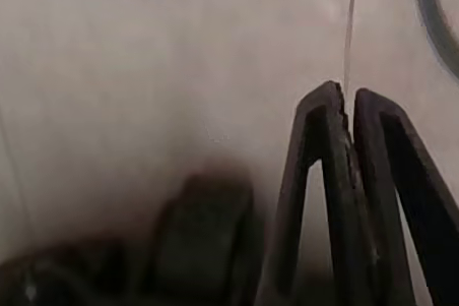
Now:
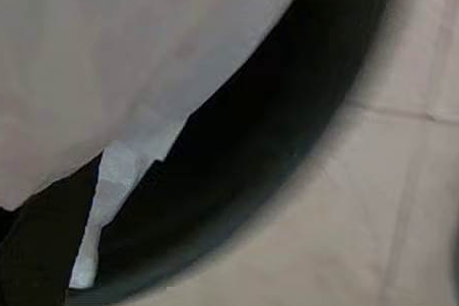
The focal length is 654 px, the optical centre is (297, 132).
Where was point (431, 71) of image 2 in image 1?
out of view
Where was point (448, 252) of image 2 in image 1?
out of view
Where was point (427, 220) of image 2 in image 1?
out of view
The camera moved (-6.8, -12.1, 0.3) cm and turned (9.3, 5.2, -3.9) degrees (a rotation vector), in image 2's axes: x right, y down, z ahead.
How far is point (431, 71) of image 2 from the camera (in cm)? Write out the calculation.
In image 1: out of view, so can't triangulate
Depth by eye ≈ 42.1 cm
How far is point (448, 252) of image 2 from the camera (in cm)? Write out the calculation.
In image 1: out of view, so can't triangulate
Depth by eye ≈ 47.1 cm
